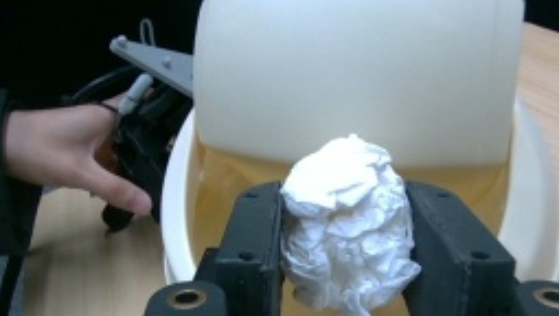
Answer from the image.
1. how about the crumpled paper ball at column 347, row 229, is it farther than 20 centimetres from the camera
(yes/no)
no
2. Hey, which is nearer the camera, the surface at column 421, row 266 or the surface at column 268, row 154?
In the comparison between the surface at column 421, row 266 and the surface at column 268, row 154, the closer to the camera is the surface at column 421, row 266.
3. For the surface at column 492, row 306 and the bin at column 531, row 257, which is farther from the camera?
Between the surface at column 492, row 306 and the bin at column 531, row 257, the more distant from the lens is the bin at column 531, row 257.
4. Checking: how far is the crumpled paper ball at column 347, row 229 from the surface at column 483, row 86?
In the real scene, the crumpled paper ball at column 347, row 229 and the surface at column 483, row 86 are separated by 5.7 centimetres, point to point.
